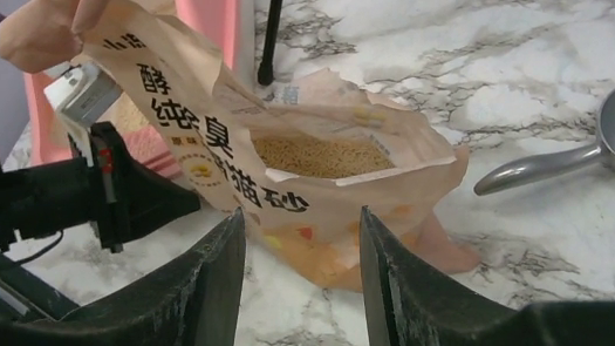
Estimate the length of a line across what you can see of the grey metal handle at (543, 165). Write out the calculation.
Actual size ~ 9.2 cm
Endpoints: (477, 183), (601, 151)
Size in pixels = sqrt((601 - 477)**2 + (183 - 151)**2) = 128 px
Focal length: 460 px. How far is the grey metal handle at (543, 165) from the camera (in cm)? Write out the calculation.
Distance from the camera = focal length * actual size / size in pixels = 460 * 9.2 / 128 = 33.1 cm
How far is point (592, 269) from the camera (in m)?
0.335
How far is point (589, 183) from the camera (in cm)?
35.9
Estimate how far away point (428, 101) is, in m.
0.450
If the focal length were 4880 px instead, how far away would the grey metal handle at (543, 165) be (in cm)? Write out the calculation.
Distance from the camera = focal length * actual size / size in pixels = 4880 * 9.2 / 128 = 350.8 cm
